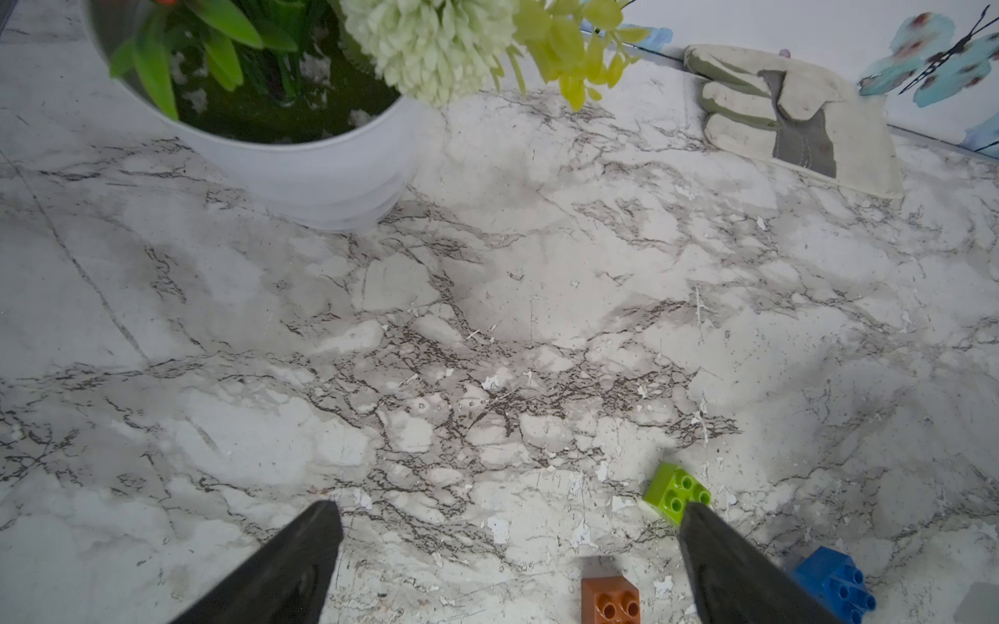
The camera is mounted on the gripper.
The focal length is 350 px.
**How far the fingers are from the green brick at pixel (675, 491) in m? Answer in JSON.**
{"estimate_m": 0.20}

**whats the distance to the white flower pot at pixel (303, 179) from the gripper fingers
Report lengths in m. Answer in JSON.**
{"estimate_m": 0.15}

